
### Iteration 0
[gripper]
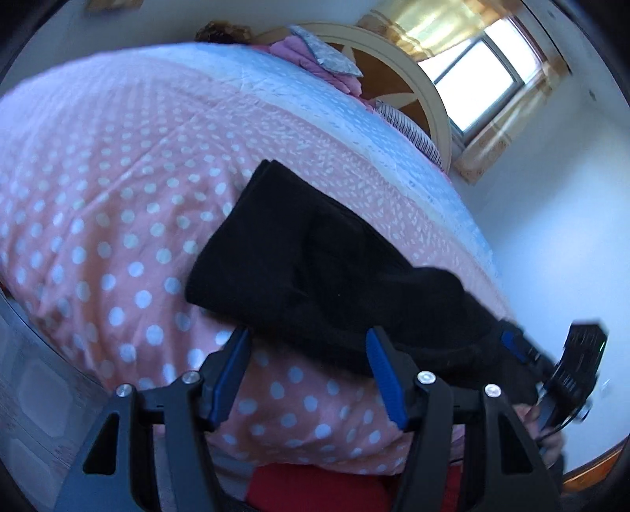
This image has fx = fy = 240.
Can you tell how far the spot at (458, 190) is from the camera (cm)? 175.4cm
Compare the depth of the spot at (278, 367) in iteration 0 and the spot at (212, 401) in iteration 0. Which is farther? the spot at (278, 367) in iteration 0
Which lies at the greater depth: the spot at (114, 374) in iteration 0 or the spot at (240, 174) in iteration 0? the spot at (240, 174) in iteration 0

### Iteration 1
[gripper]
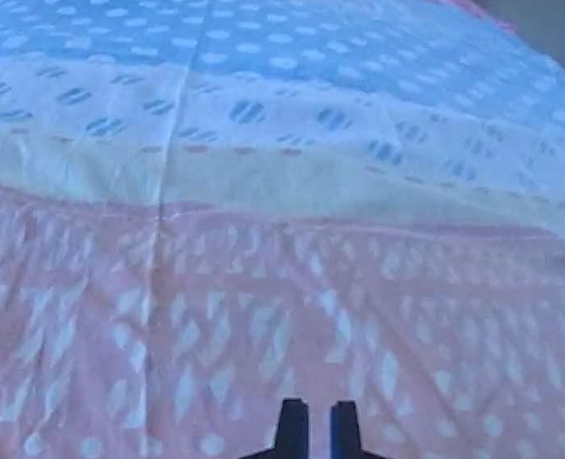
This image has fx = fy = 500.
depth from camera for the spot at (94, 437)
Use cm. 17.0cm
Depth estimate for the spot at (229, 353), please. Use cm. 21.3cm
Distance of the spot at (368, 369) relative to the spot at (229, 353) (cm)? 6.3cm
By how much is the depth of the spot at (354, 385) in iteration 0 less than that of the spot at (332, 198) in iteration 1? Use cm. 18.7cm

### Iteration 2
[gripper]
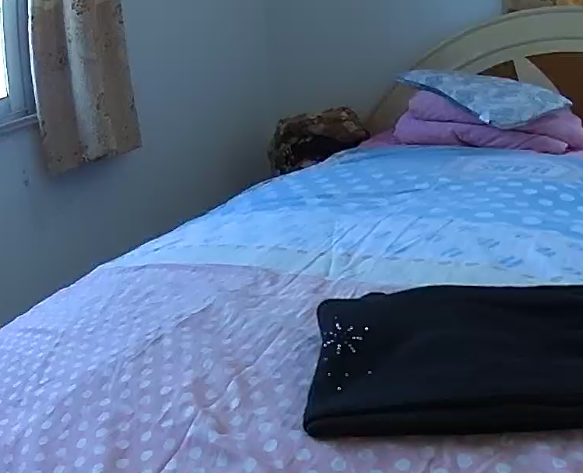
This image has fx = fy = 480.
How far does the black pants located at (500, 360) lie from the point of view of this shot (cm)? 28.8cm
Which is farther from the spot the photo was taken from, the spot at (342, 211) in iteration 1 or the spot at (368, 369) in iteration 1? the spot at (342, 211) in iteration 1
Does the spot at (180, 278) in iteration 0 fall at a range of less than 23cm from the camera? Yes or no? yes
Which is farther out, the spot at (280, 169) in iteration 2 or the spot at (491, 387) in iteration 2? the spot at (280, 169) in iteration 2
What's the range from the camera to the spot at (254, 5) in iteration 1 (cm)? 68.7cm
